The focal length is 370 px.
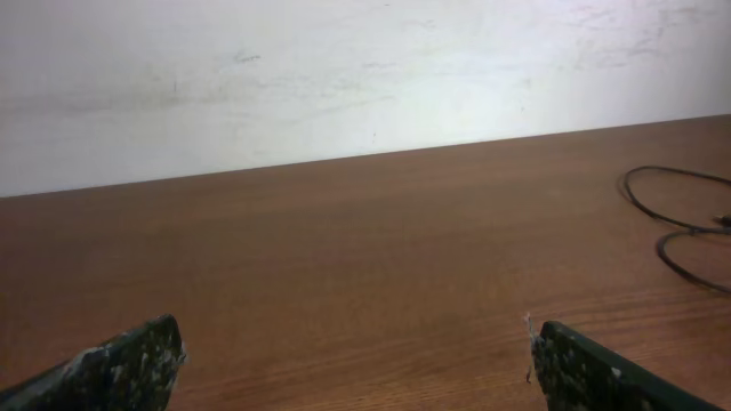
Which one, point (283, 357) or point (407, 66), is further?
point (407, 66)

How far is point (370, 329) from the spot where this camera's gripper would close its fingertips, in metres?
0.224

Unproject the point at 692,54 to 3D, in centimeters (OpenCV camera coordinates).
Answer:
(57.9, -27.0, 65.2)

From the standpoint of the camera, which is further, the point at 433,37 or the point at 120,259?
the point at 433,37

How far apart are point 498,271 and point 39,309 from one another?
0.443m

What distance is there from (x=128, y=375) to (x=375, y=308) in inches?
10.54

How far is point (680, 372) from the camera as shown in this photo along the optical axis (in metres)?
0.262

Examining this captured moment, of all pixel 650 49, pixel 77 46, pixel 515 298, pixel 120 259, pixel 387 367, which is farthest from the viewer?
pixel 650 49

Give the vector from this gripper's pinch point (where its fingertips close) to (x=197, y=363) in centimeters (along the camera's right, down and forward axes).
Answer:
(-13.2, 8.9, 19.2)

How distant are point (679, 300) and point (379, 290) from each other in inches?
10.28

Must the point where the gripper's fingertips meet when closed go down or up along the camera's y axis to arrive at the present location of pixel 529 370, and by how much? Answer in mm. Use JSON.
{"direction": "down", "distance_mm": 87}

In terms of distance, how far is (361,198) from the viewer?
0.508 m

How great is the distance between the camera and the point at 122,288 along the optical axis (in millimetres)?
371

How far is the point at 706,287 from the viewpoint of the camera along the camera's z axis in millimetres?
332

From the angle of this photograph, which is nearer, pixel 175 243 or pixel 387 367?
pixel 387 367

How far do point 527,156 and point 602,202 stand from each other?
157mm

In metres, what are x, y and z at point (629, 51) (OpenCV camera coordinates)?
(0.453, -0.266, 0.631)

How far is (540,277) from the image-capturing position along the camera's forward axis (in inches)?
13.88

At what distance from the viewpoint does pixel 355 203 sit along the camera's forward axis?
49.2 centimetres

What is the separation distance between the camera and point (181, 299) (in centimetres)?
35.3

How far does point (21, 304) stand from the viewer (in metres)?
0.359

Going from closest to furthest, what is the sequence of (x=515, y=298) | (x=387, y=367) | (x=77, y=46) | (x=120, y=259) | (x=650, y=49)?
(x=387, y=367) < (x=515, y=298) < (x=120, y=259) < (x=77, y=46) < (x=650, y=49)

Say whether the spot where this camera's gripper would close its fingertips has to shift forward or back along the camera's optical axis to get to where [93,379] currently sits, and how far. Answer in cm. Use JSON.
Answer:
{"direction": "back", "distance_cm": 3.2}

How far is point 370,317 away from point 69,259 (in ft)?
1.180

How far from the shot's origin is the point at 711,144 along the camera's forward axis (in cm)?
60.4

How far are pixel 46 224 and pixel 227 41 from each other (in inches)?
13.78

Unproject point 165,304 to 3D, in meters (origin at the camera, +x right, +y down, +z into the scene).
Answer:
(-0.191, 0.092, 0.348)
